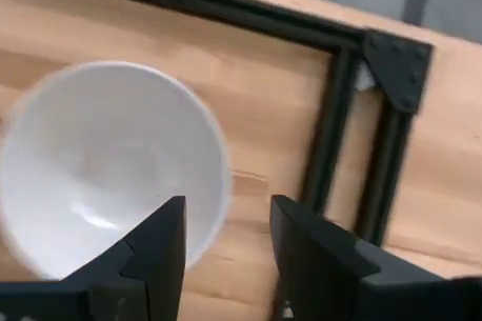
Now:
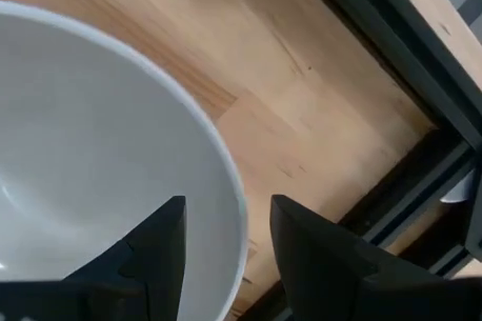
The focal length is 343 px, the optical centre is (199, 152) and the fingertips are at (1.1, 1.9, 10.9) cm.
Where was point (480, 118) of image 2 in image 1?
[346, 34]
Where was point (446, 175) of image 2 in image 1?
[349, 73]
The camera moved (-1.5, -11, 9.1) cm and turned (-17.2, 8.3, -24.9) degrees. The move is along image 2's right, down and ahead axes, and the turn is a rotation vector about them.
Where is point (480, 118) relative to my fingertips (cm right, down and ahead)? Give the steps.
Match in image 1: (346, 34)
Lens distortion: small
With the camera's turn undone = (346, 34) rotated by (17.2, -8.3, 24.9) degrees = (366, -10)
Disparity in y = -10 - 118 = -128 px
Pixels from centre = -10 - 152 = -162 px
Depth = (focal length × move down - pixels from centre × move ahead) / disparity = (343 × (-11) - (-162) × 9.1) / (-128) = (-3773 - (-1474.2)) / (-128) = -2298.8 / (-128) = 18.0 cm
Right of the camera ≈ 15.0 cm
Down from the camera ≈ -1.8 cm
From the fingertips = (right, down, depth) - fingertips = (15.0, -1.8, 18.0) - (1.1, 1.9, 10.9) = (13.9, -3.7, 7.1) cm
Between the fingers? no
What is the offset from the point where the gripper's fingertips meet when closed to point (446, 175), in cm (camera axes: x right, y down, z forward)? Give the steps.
Match in image 1: (349, 73)
Lens distortion: small
With the camera's turn undone = (349, 73) rotated by (17.2, -8.3, 24.9) degrees = (346, 31)
Disparity in y = 31 - 175 = -144 px
Pixels from centre = 31 - 152 = -121 px
Depth = (focal length × move down - pixels from centre × move ahead) / disparity = (343 × (-11) - (-121) × 9.1) / (-144) = (-3773 - (-1101.1)) / (-144) = -2671.9 / (-144) = 18.6 cm
Right of the camera ≈ 13.6 cm
Down from the camera ≈ 1.3 cm
From the fingertips = (right, down, depth) - fingertips = (13.6, 1.3, 18.6) - (1.1, 1.9, 10.9) = (12.5, -0.6, 7.7) cm
Between the fingers? no
